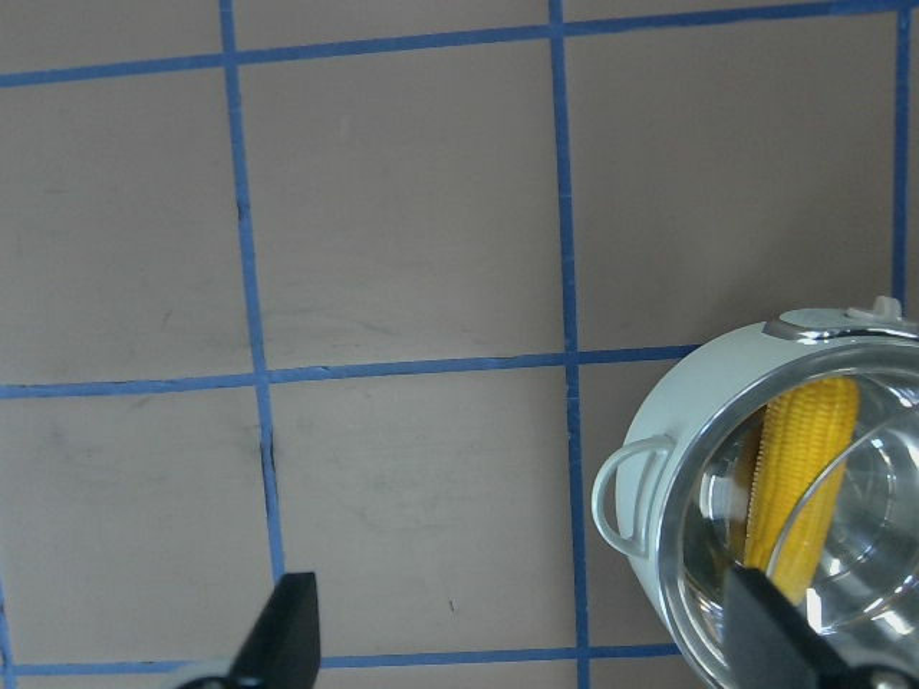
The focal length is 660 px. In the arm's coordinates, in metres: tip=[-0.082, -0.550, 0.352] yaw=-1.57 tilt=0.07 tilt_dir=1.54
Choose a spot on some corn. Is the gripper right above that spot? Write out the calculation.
Corn: at (809, 424)
Where the gripper would land: (512, 374)
Error right in the picture ≈ 0.183 m
Error up in the picture ≈ -0.018 m
Picture right, in the arm's axes = (cos(yaw), sin(yaw)) = (cos(-1.57), sin(-1.57)) = (0.001, -1.000)
Picture up, in the arm's axes = (-sin(yaw), cos(yaw)) = (1.000, 0.001)
Move = error right · picture right + error up · picture up = 0.183 · (0.001, -1.000) + (-0.018) · (1.000, 0.001) = (-0.018, -0.183) m
Target = tip + move = (-0.082, -0.550) + (-0.018, -0.183) = (-0.100, -0.733) m
Length of the move = √((-0.018)² + (-0.183)²) = 0.184 m
Lined up (within 0.02 m)? 0.184 ≥ 0.02, so no
